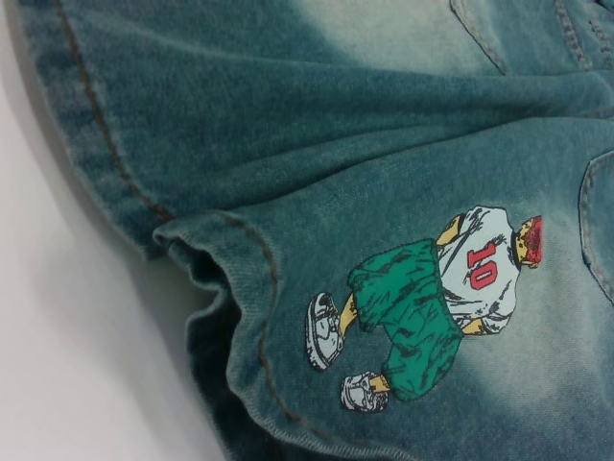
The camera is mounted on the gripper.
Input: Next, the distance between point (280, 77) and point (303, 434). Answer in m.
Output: 0.126
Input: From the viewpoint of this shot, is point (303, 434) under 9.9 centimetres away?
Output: no
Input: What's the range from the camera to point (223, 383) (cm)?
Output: 18.2
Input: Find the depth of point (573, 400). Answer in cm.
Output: 27.1
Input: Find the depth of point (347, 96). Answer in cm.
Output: 23.9
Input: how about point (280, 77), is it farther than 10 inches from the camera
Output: no
